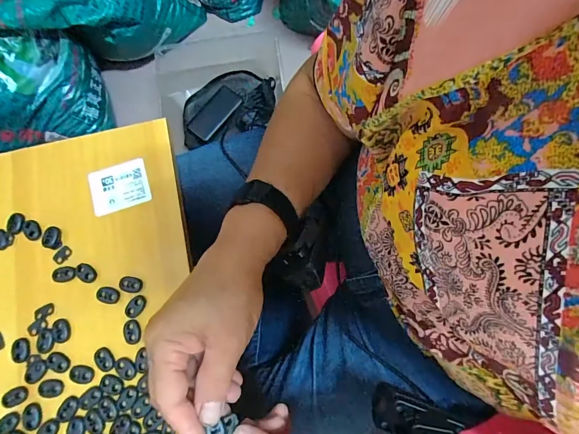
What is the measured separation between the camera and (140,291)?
1.082 ft

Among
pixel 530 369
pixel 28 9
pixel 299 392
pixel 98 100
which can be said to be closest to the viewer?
pixel 530 369

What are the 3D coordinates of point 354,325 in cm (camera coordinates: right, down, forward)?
(7.6, 12.7, 39.9)

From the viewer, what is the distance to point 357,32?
235 mm

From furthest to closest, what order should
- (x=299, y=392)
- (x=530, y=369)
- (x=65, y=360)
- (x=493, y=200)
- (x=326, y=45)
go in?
(x=299, y=392), (x=65, y=360), (x=326, y=45), (x=530, y=369), (x=493, y=200)

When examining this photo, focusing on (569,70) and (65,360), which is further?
(65,360)

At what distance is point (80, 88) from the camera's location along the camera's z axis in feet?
2.64

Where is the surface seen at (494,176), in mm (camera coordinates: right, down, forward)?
(100, -20, 168)

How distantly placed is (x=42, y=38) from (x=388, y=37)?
876mm

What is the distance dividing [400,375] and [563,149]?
0.28 m

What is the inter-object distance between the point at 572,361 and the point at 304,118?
0.26 metres

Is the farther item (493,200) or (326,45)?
(326,45)

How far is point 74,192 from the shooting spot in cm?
36.0

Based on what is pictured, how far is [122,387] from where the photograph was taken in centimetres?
30.9

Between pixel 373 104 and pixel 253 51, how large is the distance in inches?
32.60

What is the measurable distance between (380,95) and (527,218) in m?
0.11

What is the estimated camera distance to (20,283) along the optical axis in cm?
33.6

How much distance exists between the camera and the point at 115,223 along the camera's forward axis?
35.2 centimetres

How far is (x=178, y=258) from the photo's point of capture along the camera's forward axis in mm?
337

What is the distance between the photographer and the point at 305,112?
0.32 m

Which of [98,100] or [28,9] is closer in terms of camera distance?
[28,9]

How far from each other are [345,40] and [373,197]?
122 millimetres

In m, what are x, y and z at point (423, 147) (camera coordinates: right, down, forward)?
(0.083, -0.043, 0.212)
